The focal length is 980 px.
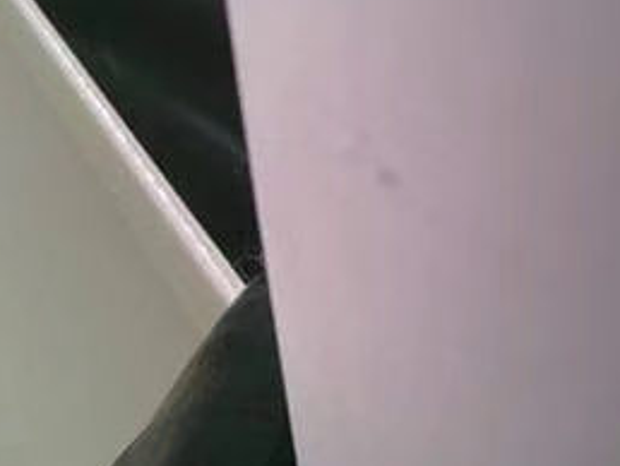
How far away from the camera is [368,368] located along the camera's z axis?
0.177 ft

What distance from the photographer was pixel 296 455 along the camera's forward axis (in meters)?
0.063

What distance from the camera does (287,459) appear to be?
6.2 cm

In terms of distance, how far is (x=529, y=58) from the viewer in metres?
0.046

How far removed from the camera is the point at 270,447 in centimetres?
6.2

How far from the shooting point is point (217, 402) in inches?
2.59
